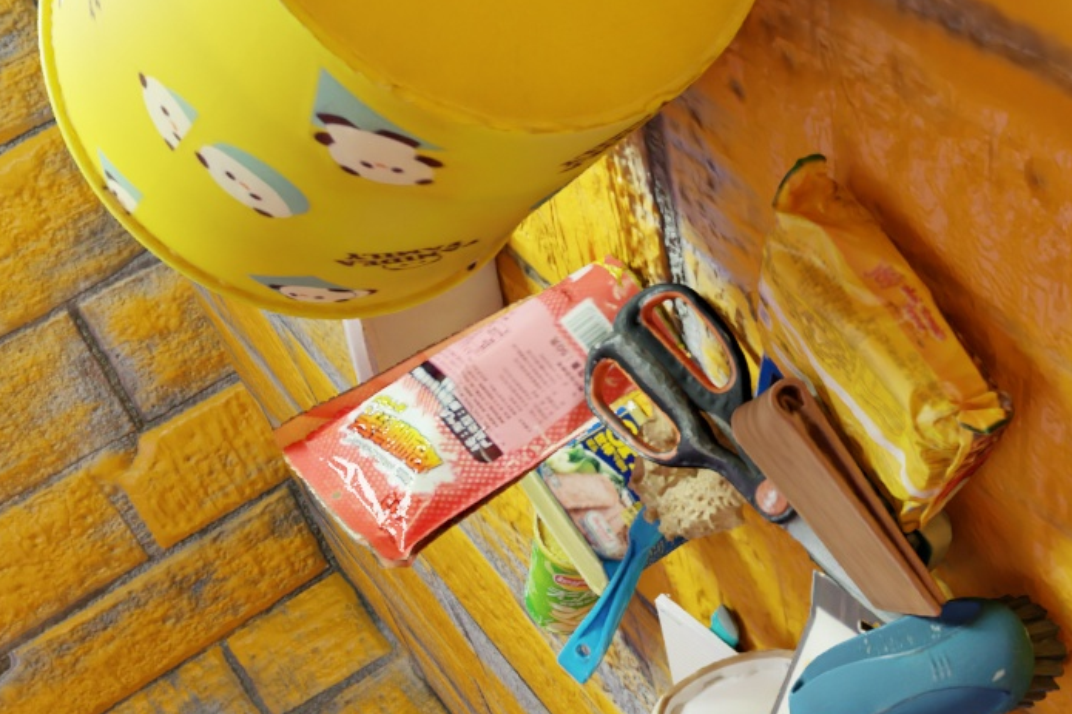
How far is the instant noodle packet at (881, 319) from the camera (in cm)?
55.1
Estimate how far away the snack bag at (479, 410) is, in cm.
76.9
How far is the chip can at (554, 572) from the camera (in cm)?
112.7
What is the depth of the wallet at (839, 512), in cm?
61.1
